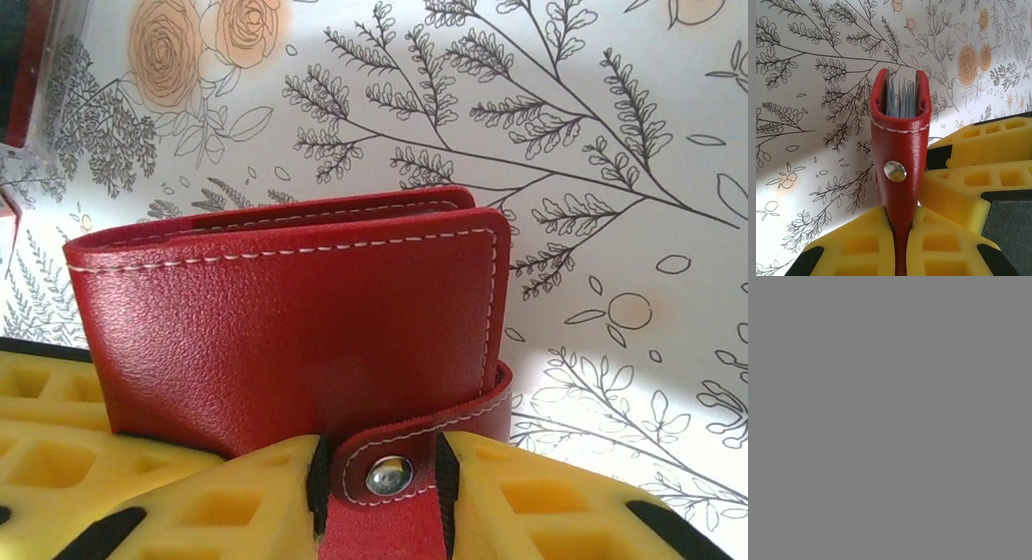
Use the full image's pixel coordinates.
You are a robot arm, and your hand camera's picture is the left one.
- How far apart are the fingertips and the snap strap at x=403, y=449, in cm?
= 0.6
